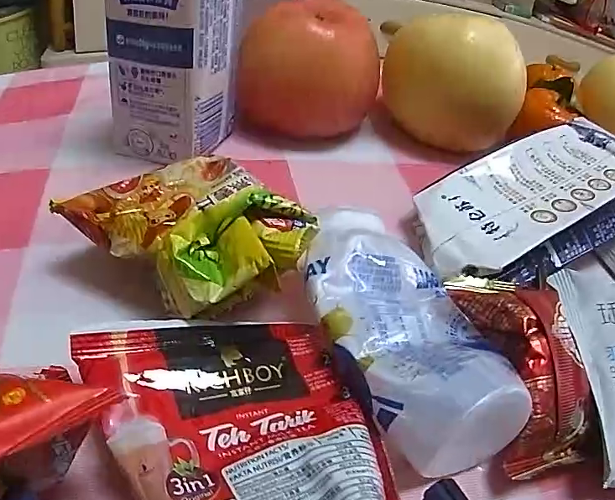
The spot at pixel 556,325 is at a depth of 149 millimetres.
The spot at pixel 23,76 and the spot at pixel 299,438 are 315 millimetres apart.
The picture puts the spot at pixel 470,429 at a depth of 123 millimetres.
The depth of the spot at pixel 424,278 minus the depth of the spot at pixel 299,438 comes out to 54 millimetres.
Relative to the camera, the spot at pixel 23,76 sits at a depth of 303 millimetres.
Of the pair the spot at pixel 268,421 and the spot at pixel 359,75, the one farther out is the spot at pixel 359,75.
distance from the spot at pixel 268,421 to the spot at pixel 556,325 is roughly 96 millimetres
The spot at pixel 424,278 lies at a distance from the spot at pixel 470,429 of about 58 millimetres.
